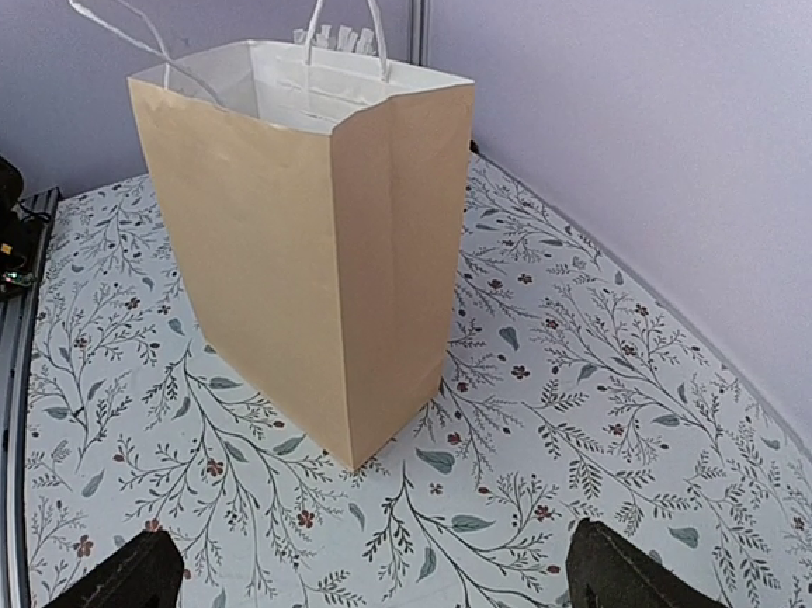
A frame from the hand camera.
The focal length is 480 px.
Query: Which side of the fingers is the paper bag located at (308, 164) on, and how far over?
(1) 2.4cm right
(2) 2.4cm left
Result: 2
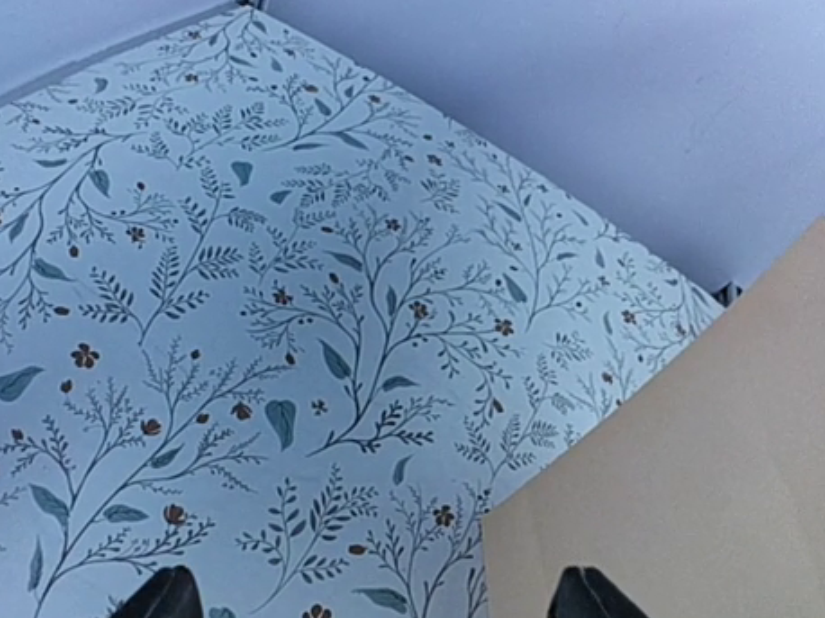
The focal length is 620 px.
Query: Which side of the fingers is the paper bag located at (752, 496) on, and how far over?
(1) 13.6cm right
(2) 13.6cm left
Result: 1
